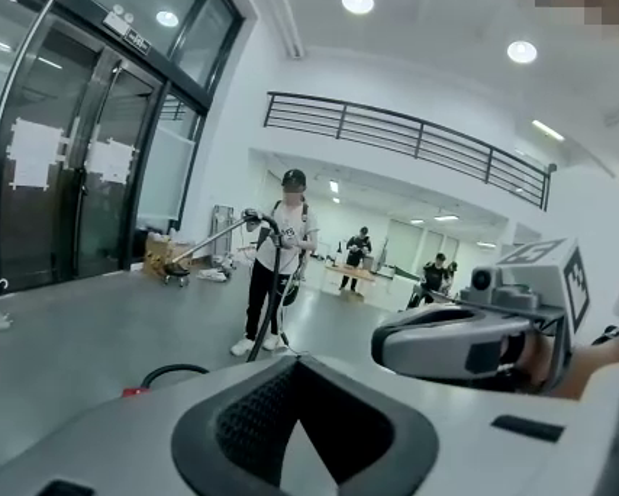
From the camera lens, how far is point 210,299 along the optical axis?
8.140ft

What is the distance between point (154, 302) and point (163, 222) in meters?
1.474

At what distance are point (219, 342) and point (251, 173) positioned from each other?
3805 mm

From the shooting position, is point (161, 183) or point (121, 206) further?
point (161, 183)

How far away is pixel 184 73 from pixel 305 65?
9.252 feet

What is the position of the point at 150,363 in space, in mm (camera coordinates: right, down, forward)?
(-1094, 796, 1178)

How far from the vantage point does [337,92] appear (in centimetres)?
391.0

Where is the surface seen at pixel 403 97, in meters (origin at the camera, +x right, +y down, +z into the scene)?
(1.860, -2.927, 3.657)

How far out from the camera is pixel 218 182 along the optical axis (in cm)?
352.0

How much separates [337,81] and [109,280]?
513.7 cm

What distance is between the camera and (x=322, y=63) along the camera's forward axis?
3.903 m

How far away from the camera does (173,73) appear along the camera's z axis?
2091mm

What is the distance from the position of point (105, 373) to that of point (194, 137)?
3432 millimetres

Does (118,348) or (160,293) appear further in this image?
(160,293)

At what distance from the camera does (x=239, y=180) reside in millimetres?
4206

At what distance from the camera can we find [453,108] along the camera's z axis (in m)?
3.468

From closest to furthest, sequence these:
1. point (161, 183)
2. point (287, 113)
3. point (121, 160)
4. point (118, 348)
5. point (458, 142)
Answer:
point (118, 348)
point (121, 160)
point (161, 183)
point (458, 142)
point (287, 113)

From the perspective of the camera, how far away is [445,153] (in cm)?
363.6

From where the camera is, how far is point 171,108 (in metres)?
2.495

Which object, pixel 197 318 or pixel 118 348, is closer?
pixel 118 348

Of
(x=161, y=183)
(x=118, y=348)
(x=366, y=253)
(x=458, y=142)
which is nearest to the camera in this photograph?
(x=118, y=348)

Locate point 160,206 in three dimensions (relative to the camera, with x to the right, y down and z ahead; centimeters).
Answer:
(-214.1, -61.5, 273.4)

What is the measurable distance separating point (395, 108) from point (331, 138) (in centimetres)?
139.4
